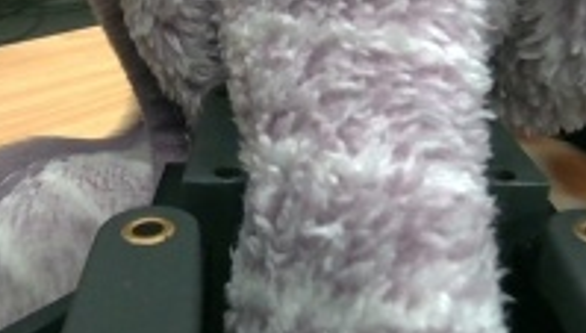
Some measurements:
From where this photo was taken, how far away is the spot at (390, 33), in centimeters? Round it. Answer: The depth is 7cm.
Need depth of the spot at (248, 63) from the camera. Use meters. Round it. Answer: 0.08m from the camera.
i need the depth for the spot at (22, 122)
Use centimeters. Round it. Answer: It's roughly 40cm from the lens.
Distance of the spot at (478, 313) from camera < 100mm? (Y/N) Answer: Y
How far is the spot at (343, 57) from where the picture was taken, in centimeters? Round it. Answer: Roughly 7cm.
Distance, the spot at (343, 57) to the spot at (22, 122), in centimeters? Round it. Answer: Best guess: 38cm.
